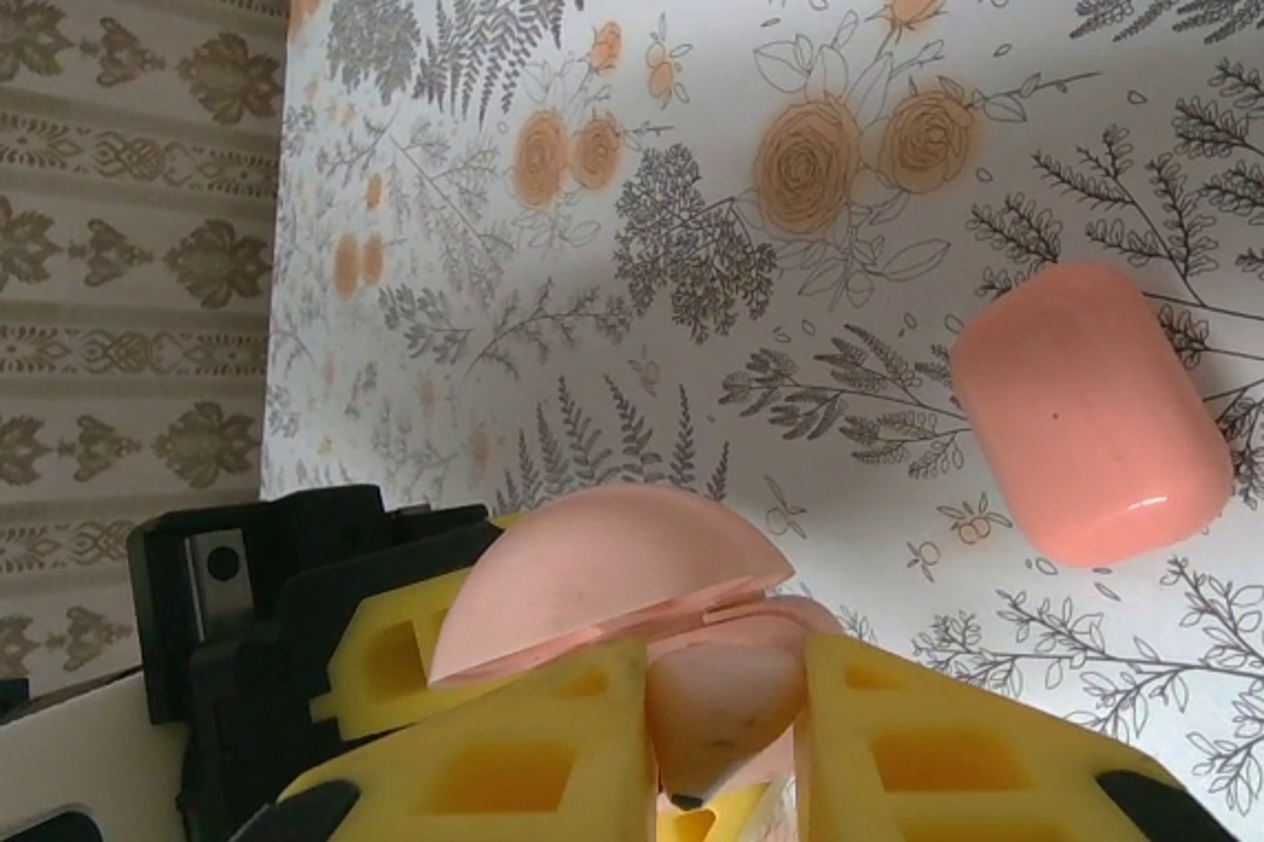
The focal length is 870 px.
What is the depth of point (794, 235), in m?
0.254
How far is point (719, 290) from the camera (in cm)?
27.6
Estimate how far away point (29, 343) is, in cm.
58.8
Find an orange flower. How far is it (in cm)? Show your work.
Position in the image: (807, 153)
Endpoints: (806, 102), (806, 233)
Apparent size = 233 - 102 = 131 px
Real size: about 3.8 cm
Distance = focal length * real size / apparent size = 870 * 3.8 / 131 = 25.2 cm
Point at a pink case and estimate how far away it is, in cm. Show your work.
Position in the image: (1101, 445)
Endpoints: (1014, 289), (1157, 546)
Apparent size = sqrt((1157 - 1014)^2 + (546 - 289)^2) = 294 px
Real size: about 5.8 cm
Distance = focal length * real size / apparent size = 870 * 5.8 / 294 = 17.2 cm
